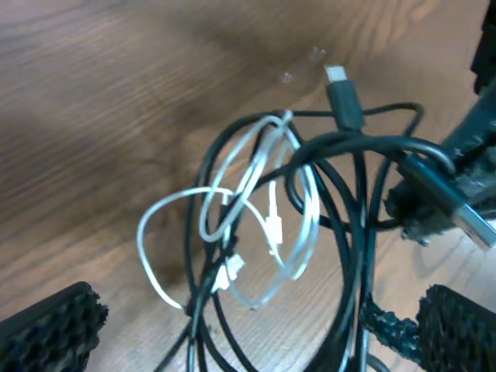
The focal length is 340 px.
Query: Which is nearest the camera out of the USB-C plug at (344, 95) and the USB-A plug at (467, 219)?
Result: the USB-A plug
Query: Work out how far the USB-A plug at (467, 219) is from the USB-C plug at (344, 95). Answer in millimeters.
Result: approximately 65 mm
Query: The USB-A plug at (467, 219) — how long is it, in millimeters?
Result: approximately 35 mm
